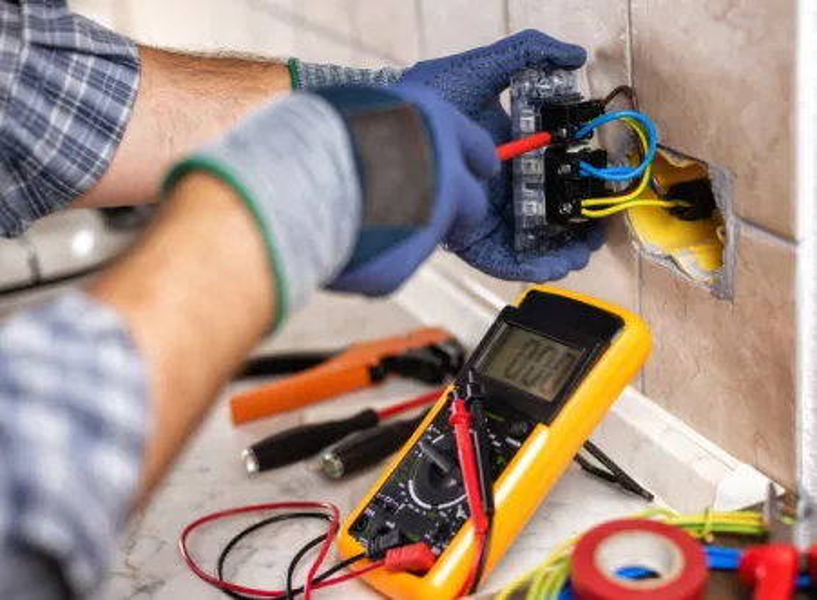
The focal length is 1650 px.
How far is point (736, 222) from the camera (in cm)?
84.4
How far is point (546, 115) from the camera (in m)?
0.897
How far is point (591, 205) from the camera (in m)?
0.905
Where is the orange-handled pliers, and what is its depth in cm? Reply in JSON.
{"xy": [352, 372], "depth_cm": 109.1}
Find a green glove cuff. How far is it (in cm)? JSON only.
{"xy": [249, 203], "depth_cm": 68.2}
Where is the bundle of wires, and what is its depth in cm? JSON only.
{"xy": [624, 171], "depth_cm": 88.8}
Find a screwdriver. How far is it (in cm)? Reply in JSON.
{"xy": [319, 435], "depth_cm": 100.6}
